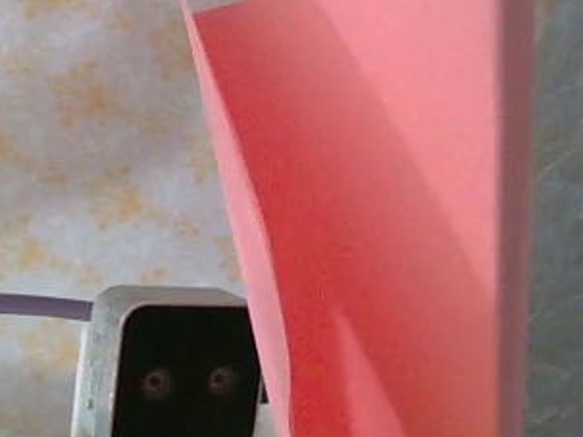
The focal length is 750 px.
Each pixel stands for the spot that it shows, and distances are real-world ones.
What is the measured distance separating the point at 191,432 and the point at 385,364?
106 millimetres

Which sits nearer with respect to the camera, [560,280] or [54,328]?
[560,280]

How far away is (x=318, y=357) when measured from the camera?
4.32 inches

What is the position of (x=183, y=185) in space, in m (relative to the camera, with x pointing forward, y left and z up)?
(0.664, 0.095, 0.029)

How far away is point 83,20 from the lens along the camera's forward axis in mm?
645

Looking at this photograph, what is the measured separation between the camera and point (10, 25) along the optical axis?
0.634m

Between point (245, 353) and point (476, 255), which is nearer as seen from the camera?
point (476, 255)

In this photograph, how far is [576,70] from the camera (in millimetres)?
560

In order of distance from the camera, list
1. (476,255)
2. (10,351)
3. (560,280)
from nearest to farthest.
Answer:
(476,255) → (560,280) → (10,351)

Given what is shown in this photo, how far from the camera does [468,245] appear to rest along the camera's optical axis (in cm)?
10.4

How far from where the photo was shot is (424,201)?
10.8 centimetres

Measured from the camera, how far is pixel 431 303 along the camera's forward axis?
0.106 metres

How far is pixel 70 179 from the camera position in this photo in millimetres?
647

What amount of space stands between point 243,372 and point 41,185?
1.594 feet

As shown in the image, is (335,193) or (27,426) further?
(27,426)

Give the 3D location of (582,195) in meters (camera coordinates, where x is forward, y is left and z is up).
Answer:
(0.487, -0.190, 0.015)

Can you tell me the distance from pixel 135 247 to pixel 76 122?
11.9cm

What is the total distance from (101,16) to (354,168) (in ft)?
1.924

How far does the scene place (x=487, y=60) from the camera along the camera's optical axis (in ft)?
0.348

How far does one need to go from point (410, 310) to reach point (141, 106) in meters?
0.578

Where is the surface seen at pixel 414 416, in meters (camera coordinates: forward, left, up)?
(0.104, -0.017, -0.027)

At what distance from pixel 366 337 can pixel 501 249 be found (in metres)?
0.023

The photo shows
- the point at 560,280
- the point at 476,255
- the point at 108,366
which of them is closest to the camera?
the point at 476,255
